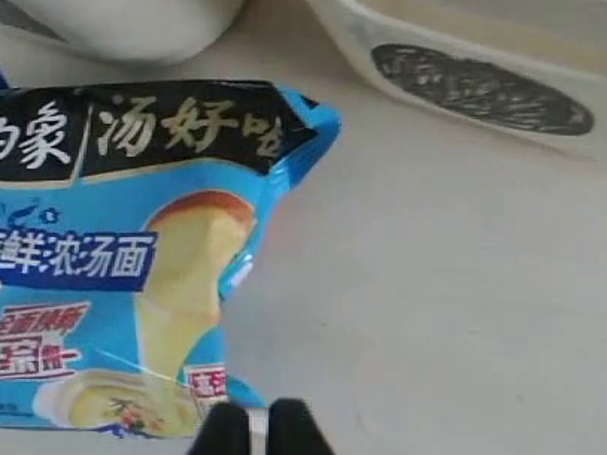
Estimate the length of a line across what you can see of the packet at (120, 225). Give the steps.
Actual size: about 12.8 cm
Edge pixels: (65, 427), (159, 83)
Size in pixels = sqrt((159 - 65)^2 + (427 - 83)^2) = 357 px
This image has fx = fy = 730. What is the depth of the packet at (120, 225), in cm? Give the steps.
Depth = focal length * actual size / size in pixels = 730 * 12.8 / 357 = 26.2 cm
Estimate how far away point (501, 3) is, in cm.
13.5
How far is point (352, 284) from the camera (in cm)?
27.8
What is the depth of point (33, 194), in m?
0.273
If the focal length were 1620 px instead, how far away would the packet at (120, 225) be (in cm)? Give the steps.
Depth = focal length * actual size / size in pixels = 1620 * 12.8 / 357 = 58.1 cm
